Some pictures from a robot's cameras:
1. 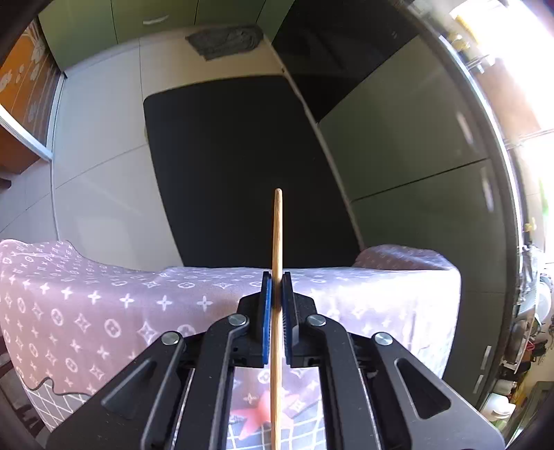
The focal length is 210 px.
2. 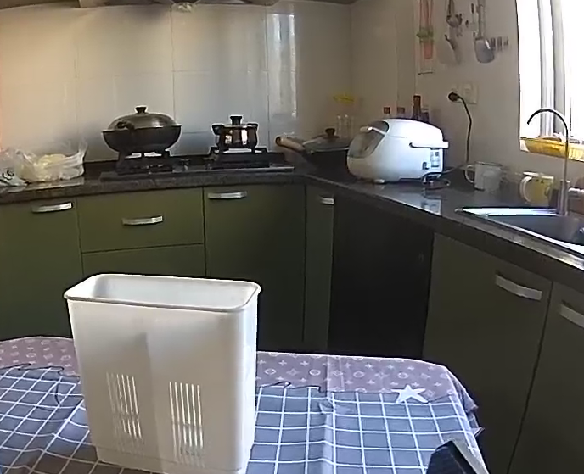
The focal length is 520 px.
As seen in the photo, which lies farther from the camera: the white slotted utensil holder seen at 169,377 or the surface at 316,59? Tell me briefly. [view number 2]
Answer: The more distant is the surface at 316,59.
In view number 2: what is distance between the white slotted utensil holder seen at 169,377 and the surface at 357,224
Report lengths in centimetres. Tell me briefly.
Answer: Best guess: 128.2 centimetres.
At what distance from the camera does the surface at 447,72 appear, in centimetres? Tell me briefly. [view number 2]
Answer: 192.9 centimetres from the camera.
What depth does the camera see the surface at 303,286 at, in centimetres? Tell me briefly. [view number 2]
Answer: That's 212.1 centimetres.
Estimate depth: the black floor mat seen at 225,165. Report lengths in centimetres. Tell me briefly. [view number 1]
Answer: The depth is 82.3 centimetres.
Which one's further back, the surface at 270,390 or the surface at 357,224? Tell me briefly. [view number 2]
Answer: I think the surface at 357,224.
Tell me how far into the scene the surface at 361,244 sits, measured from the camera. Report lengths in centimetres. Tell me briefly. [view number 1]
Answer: I'd estimate 94.5 centimetres.
